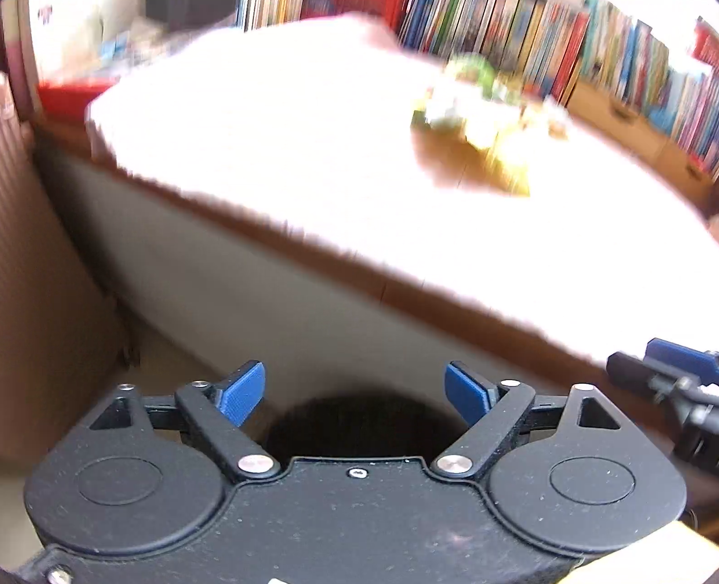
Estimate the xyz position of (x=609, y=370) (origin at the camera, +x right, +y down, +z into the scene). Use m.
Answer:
(0.175, 0.056, 0.185)

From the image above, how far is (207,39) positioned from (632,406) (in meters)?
0.628

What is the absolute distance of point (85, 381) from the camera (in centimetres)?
59.2

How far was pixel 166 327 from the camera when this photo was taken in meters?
0.711

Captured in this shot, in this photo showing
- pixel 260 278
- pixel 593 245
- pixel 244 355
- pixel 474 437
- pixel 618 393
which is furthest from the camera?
pixel 244 355

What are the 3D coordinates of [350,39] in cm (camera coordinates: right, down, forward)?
(-1.5, -46.8, 50.3)

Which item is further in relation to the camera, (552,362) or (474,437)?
(552,362)

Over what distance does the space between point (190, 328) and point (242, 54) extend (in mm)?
513

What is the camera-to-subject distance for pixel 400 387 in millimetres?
411

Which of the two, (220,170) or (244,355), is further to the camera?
(244,355)

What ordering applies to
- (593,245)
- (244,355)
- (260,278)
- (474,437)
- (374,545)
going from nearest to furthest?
(374,545) < (474,437) < (593,245) < (260,278) < (244,355)

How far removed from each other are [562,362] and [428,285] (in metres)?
0.113

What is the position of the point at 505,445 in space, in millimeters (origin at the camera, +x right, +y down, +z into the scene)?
(34, 36, 67)

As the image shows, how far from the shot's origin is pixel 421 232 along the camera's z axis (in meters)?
0.223

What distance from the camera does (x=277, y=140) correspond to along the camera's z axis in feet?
0.876

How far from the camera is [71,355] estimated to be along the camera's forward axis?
0.527 m

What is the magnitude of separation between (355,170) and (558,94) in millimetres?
598

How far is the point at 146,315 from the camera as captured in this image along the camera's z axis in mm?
745

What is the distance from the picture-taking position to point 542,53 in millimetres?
504

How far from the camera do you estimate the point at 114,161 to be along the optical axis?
22.9cm

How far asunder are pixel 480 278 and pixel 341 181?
122 millimetres

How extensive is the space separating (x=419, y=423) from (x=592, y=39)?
819 millimetres

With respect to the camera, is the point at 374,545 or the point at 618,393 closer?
the point at 374,545
